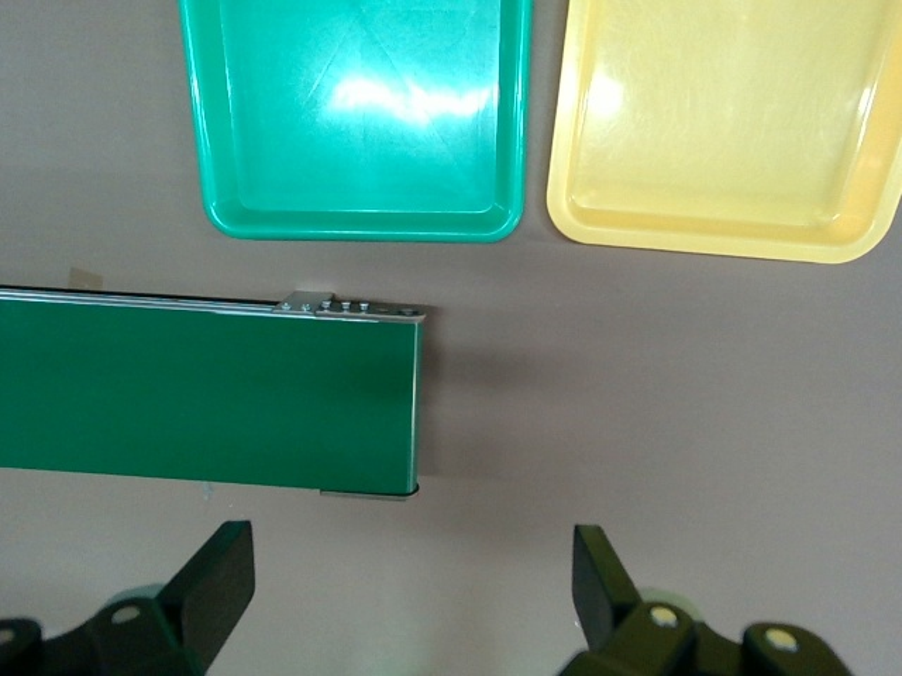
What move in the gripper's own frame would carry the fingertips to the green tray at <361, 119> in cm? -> 6.0 to the left, 20.2 up, 29.0 forward
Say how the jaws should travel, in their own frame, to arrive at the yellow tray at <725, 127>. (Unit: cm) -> 22.3 to the right, 19.4 up, 27.7 forward
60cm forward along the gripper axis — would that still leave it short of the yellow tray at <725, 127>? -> no
